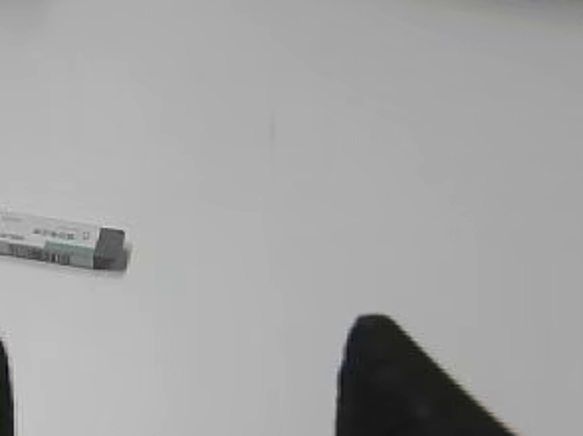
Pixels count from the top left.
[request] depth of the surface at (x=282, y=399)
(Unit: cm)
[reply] around 35.5 centimeters
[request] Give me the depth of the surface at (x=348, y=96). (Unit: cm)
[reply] around 44.8 centimeters
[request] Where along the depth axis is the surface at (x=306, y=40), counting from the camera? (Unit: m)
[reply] around 0.467 meters
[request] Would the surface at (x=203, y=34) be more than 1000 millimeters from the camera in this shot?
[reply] nope
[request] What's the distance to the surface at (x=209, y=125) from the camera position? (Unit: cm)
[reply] around 43.0 centimeters
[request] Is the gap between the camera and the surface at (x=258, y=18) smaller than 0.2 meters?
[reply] nope
